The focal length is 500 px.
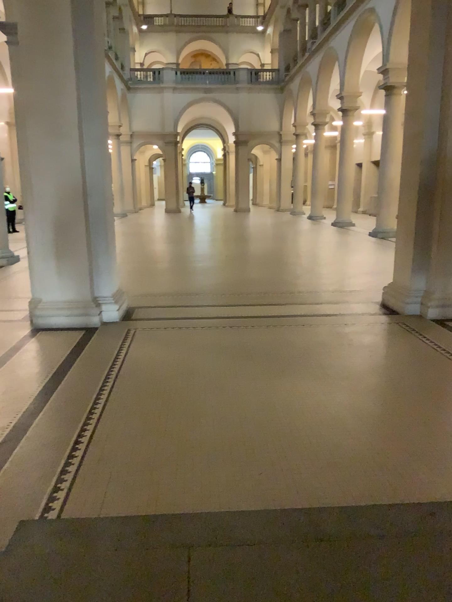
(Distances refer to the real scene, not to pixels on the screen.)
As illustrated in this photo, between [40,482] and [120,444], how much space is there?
0.51m

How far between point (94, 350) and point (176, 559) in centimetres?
282

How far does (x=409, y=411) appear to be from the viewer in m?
3.34

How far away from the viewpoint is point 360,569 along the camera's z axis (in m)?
2.01

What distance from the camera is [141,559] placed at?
2.06 metres

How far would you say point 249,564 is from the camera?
2033 millimetres

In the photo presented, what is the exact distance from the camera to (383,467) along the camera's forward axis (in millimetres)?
2697

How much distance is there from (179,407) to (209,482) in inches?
36.6

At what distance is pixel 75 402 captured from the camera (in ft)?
11.6

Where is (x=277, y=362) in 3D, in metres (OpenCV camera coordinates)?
(0.46, 0.59, 4.32)

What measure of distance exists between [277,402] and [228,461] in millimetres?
842

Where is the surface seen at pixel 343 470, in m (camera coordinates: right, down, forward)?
(0.64, 0.94, 2.68)

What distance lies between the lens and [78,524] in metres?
2.27

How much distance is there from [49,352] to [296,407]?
2.39 meters

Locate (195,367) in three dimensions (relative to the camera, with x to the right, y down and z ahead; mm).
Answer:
(-250, 612, 4223)

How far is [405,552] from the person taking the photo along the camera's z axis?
2.10 metres

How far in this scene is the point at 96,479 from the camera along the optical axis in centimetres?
261
